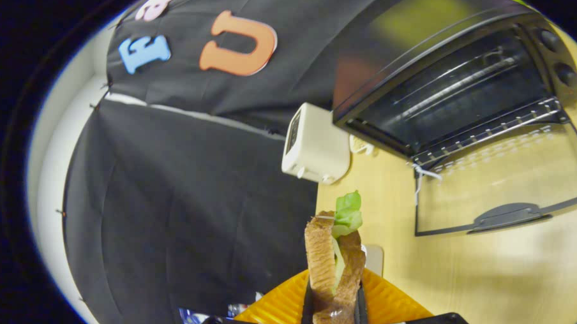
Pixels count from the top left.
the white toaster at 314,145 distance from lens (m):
0.471
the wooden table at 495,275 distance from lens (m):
0.112
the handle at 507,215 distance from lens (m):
0.136
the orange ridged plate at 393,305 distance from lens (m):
0.064
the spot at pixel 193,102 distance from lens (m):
0.842
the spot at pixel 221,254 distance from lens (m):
0.771
